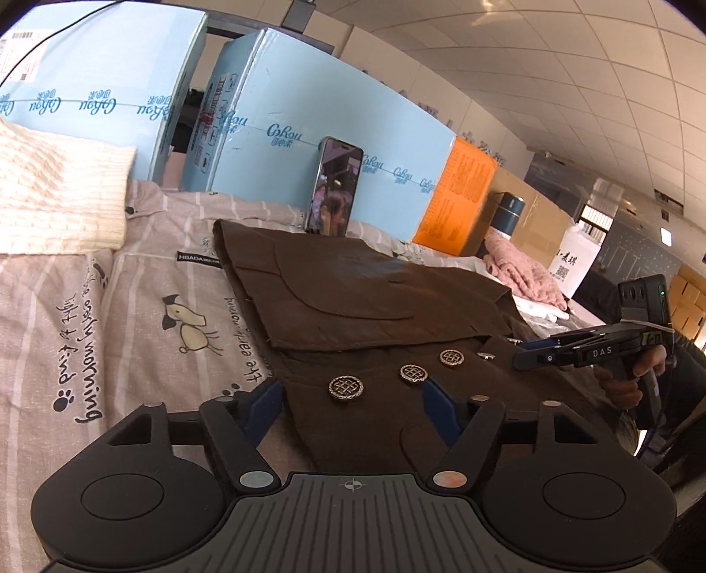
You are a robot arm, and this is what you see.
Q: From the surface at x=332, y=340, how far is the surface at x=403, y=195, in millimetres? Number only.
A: 474
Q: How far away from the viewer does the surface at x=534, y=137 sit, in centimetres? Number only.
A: 467.8
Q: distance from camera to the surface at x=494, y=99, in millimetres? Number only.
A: 3996
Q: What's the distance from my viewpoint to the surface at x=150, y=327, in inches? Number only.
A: 7.1
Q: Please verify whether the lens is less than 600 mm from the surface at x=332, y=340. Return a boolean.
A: True
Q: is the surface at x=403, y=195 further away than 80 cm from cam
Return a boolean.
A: False
